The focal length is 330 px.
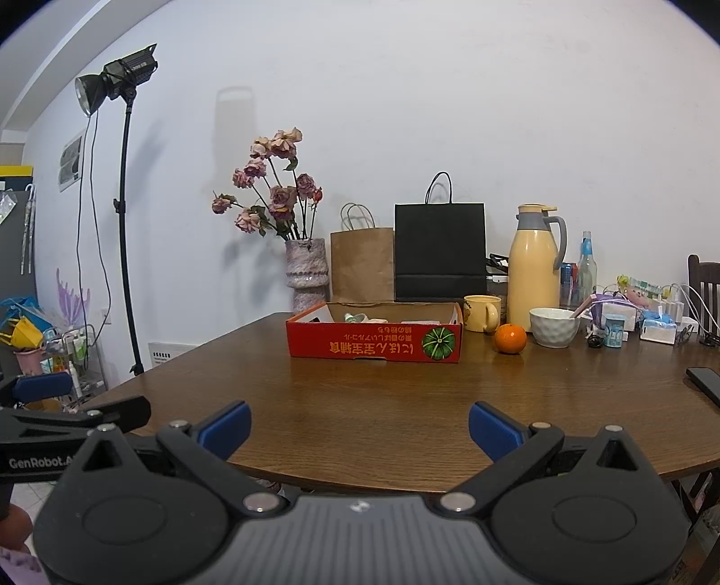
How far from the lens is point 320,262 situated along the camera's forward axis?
3.299ft

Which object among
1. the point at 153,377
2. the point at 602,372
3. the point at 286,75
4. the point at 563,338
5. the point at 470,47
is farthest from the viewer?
the point at 286,75

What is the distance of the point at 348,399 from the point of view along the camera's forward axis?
1.513ft

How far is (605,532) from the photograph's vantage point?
3.8cm

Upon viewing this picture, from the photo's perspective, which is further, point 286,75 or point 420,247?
point 286,75

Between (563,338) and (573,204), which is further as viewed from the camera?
(573,204)

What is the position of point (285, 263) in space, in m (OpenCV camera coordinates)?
(-0.266, -0.218, 1.134)

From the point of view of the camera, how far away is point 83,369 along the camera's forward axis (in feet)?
4.74

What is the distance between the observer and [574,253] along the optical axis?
882 millimetres

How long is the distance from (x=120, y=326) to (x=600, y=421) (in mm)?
1948

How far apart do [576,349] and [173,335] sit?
150.2 centimetres

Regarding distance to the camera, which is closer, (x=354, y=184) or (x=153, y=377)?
(x=153, y=377)

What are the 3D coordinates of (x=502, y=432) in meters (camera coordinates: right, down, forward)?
(0.048, 0.036, 0.103)

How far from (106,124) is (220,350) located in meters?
1.74

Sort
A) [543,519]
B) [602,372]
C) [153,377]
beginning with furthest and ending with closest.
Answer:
[153,377]
[602,372]
[543,519]

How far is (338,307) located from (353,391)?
389 millimetres

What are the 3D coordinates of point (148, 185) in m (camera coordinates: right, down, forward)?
(-0.985, -0.647, 1.220)

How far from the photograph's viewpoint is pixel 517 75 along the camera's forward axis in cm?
78.4

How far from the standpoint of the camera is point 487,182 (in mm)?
909

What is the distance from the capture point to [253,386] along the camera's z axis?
516mm

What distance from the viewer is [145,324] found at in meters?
1.38

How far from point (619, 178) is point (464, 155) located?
545 millimetres

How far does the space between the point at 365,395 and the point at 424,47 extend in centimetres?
112.5
